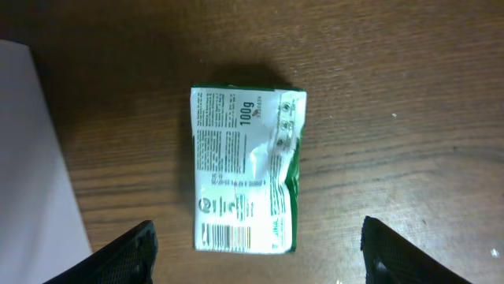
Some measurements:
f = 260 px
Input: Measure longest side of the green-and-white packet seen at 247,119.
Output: 8 centimeters
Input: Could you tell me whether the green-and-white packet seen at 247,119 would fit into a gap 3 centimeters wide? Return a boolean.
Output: false
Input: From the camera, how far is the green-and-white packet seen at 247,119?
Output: 12 centimeters
